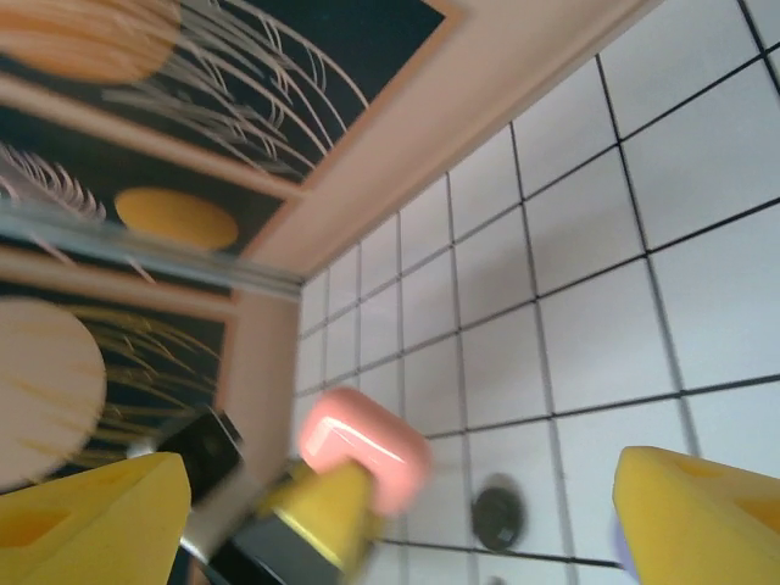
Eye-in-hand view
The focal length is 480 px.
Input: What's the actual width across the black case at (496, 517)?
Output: Somewhere near 1.7 inches.
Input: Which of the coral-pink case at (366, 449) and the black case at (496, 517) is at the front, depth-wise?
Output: Looks like the coral-pink case.
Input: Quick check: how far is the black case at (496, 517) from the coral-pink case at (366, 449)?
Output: They're about 8.9 inches apart.
